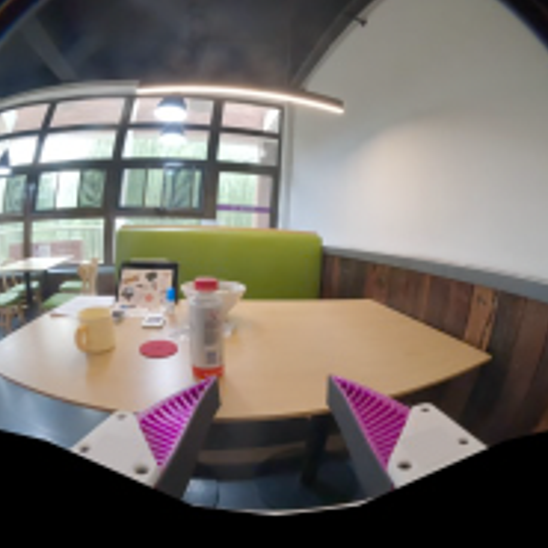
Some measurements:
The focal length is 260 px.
Q1. Which of the red cap and pixel [274, 117] is the camera farther from? It may not be in the frame, in which case answer 'can't see it'.
A1. pixel [274, 117]

Q2. Locate a pale wooden table and estimate the distance from the camera (centimeters). It may not be in the frame, in which case answer 'can't see it'.
A2. [300, 351], 57.4 cm

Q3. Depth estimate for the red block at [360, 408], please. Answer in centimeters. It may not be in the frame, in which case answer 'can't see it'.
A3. can't see it

Q4. What's the range from the camera to the plain white wall at [463, 143], in centimeters? It may not be in the frame, in which case answer 'can't see it'.
A4. 78.3

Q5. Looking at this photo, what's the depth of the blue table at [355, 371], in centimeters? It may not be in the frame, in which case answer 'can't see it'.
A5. can't see it

